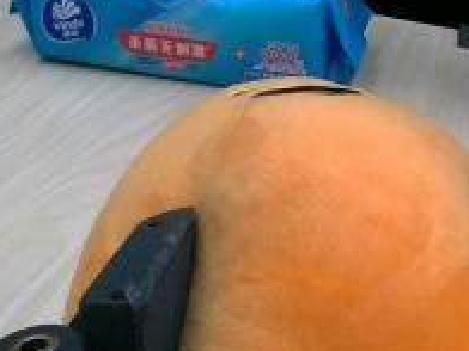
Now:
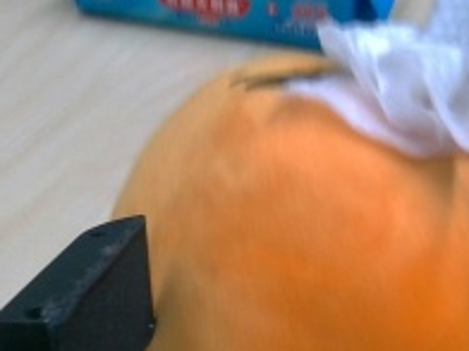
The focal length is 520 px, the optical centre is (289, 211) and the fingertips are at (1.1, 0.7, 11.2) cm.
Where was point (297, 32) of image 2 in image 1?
[268, 75]
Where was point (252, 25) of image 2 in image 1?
[220, 69]
